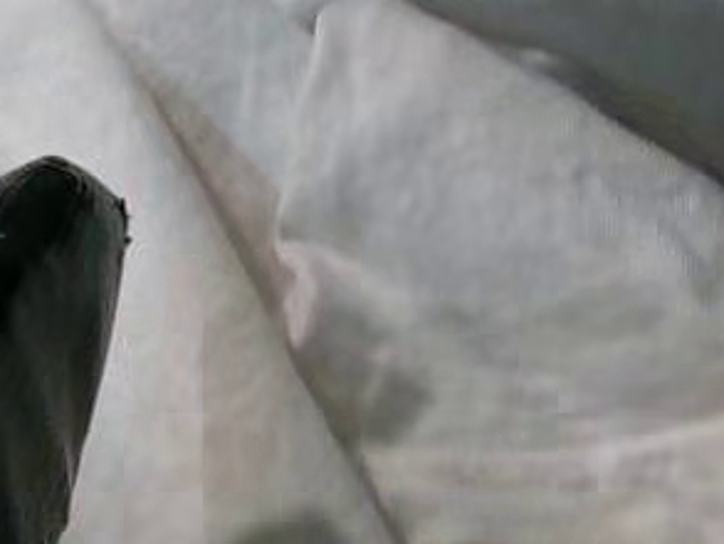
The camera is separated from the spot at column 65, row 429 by 0.087 meters.
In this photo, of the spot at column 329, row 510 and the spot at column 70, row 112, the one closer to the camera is the spot at column 329, row 510.
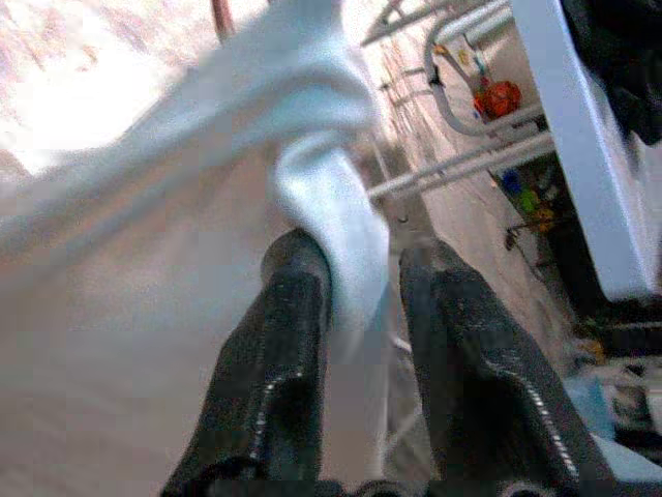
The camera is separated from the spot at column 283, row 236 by 0.089 meters.
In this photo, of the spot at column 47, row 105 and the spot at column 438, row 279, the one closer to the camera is the spot at column 438, row 279.
